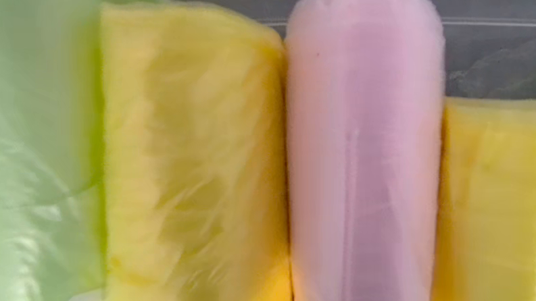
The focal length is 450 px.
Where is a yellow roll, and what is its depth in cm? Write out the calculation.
Pixel: (201, 298)
Edges: (108, 282), (289, 277)
Apparent size = √((289 − 108)² + (282 − 277)²) = 181 px
Actual size ≈ 4.5 cm
Depth = focal length × actual size / apparent size = 450 × 4.5 / 181 = 11.2 cm
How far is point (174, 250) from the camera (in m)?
0.107
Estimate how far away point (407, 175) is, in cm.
11.4
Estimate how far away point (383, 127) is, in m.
0.114
